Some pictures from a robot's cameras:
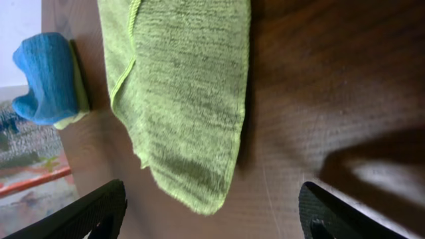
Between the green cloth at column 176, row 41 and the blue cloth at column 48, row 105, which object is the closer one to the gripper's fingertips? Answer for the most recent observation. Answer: the green cloth
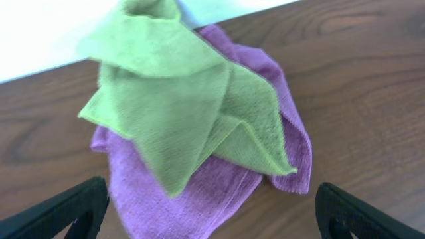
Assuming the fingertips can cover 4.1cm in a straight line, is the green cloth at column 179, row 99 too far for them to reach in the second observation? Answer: yes
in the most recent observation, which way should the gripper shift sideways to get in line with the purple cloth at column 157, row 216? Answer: left
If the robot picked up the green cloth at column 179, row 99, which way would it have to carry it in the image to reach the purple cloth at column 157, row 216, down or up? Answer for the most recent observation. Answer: down
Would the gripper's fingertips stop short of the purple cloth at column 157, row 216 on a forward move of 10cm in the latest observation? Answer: no
